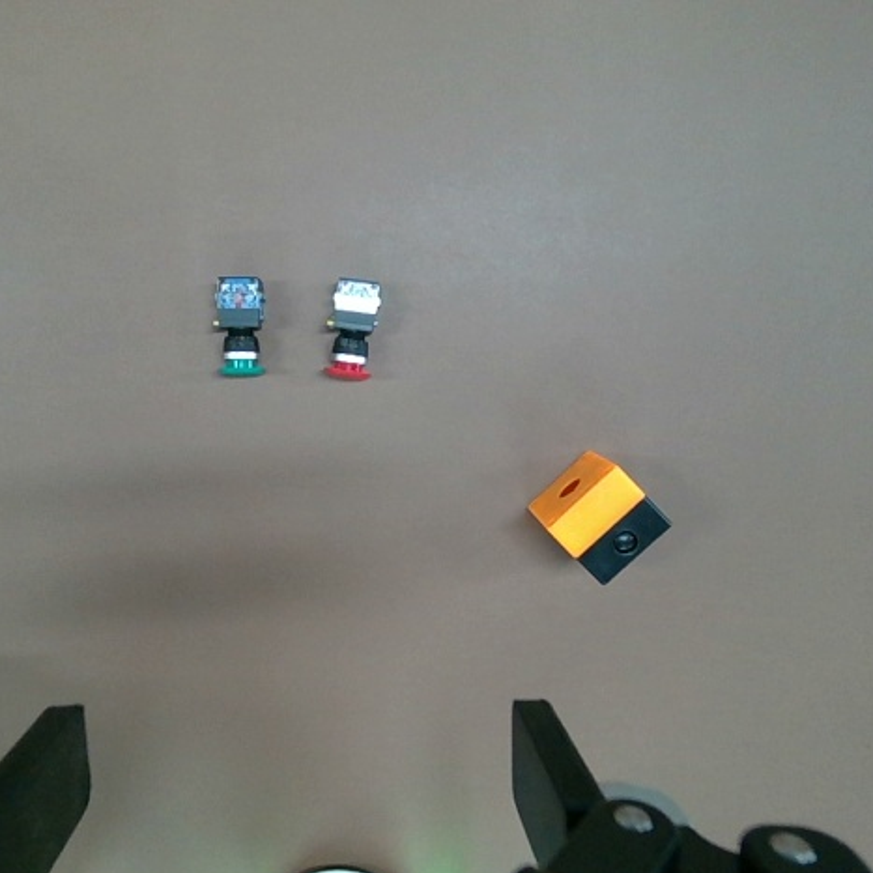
Query: what sideways move puts the gripper in line with the orange block near x=591, y=496? Roughly is fine. Don't use digits.
Result: right twenty centimetres
Query: Quick check: fingertips to the orange block near x=591, y=496, along the approach axis, how far? Roughly is fine. Don't use digits.
Result: thirty-eight centimetres
